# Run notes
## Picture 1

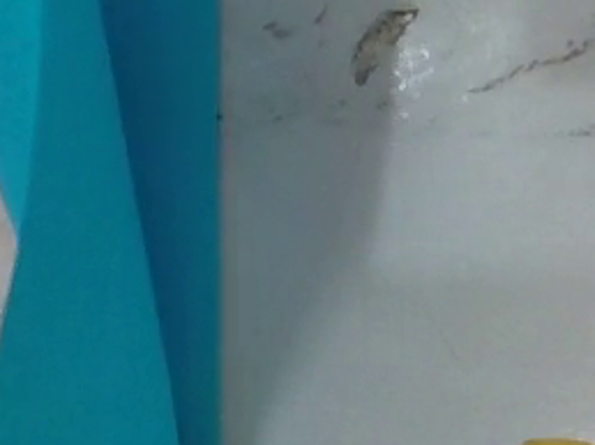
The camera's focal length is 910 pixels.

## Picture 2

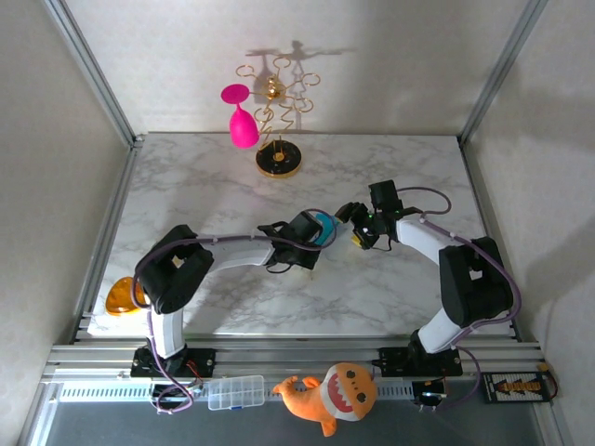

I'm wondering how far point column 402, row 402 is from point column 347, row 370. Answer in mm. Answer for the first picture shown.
10 mm
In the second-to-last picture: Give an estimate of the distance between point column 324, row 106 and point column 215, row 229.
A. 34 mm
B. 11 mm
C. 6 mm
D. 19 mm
A
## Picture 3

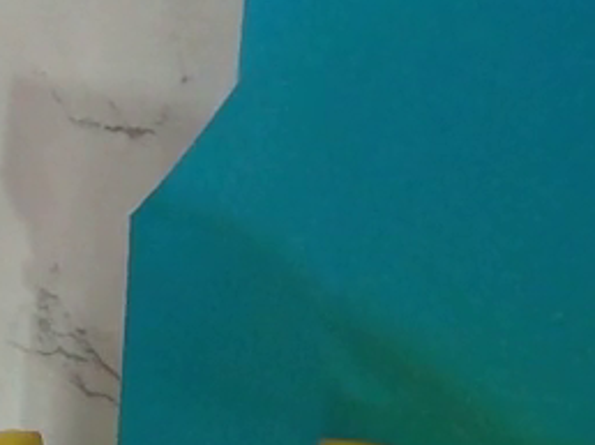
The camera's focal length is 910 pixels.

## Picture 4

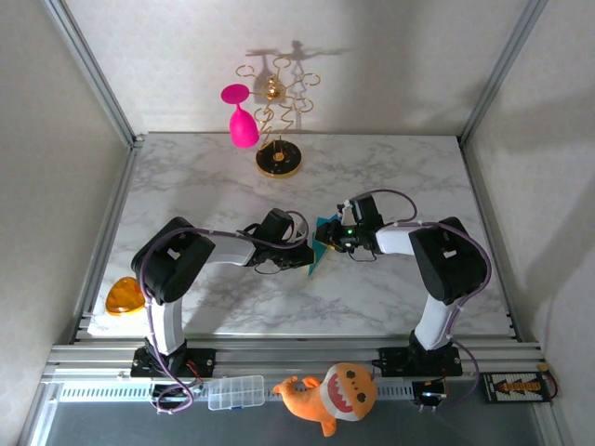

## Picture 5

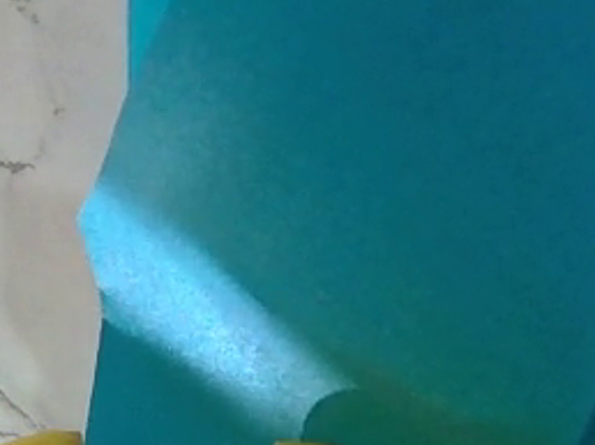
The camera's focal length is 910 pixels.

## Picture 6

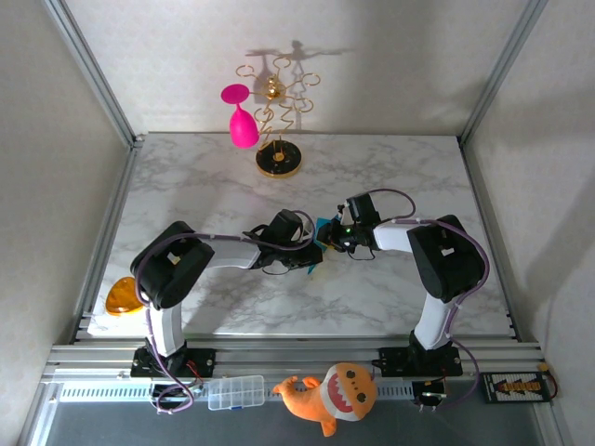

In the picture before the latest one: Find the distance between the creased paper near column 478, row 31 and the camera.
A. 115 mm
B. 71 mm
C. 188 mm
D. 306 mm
B
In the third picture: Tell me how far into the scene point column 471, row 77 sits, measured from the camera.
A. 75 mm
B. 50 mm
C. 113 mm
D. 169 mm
A
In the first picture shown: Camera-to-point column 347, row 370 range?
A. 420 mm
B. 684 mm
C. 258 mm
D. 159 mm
D
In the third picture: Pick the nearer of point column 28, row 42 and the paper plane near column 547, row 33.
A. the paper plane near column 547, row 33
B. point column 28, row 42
A
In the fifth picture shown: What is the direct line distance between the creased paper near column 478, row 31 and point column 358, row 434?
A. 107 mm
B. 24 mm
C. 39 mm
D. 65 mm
C
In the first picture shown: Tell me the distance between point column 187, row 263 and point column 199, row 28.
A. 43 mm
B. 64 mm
A
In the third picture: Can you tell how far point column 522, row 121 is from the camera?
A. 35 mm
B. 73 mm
B
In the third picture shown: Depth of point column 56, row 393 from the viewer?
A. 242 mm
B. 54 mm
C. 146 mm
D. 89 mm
C
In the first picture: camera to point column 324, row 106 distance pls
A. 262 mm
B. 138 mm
B
